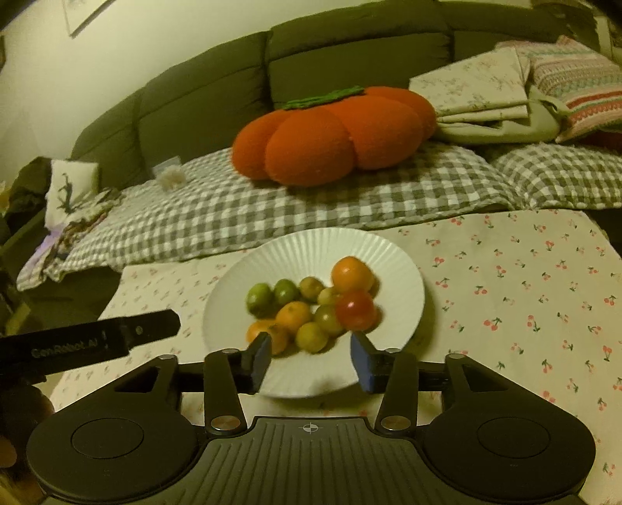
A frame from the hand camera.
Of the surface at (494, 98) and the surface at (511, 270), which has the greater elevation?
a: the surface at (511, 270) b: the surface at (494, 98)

b

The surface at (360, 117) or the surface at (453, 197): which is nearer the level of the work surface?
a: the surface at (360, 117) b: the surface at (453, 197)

b

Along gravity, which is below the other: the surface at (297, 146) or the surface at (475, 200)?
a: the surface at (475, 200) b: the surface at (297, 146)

a

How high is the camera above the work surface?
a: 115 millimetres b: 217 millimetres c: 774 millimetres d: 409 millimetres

b

